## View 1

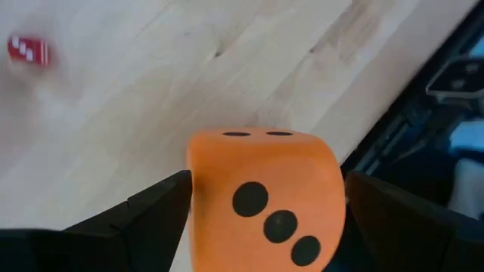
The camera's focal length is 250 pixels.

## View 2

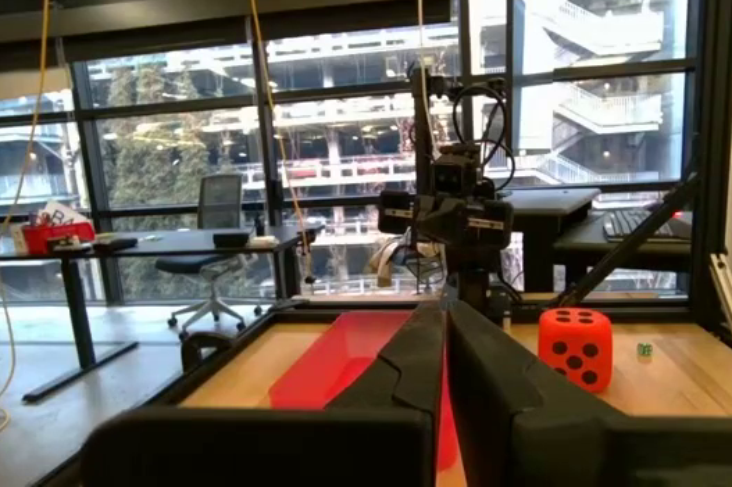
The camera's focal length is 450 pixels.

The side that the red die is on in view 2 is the right.
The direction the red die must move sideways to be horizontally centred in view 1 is right.
